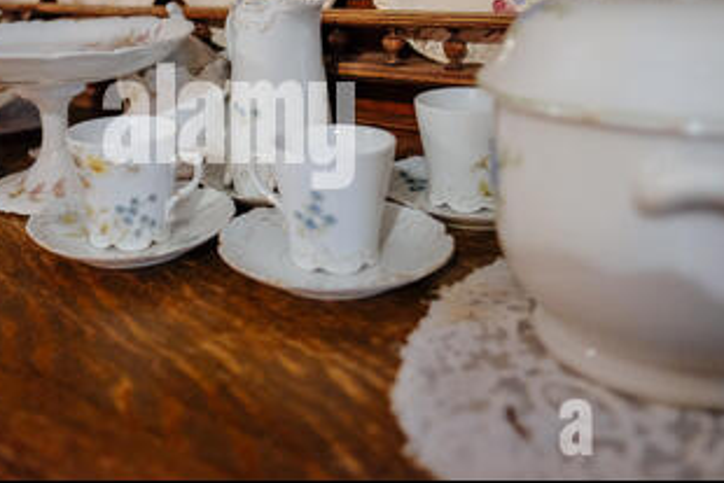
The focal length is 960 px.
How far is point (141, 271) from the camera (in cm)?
59.7
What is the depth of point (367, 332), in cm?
52.3
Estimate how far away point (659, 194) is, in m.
0.408
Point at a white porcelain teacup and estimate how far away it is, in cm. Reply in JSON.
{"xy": [335, 197], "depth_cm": 54.7}
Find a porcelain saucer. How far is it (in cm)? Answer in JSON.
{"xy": [386, 276], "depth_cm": 55.1}
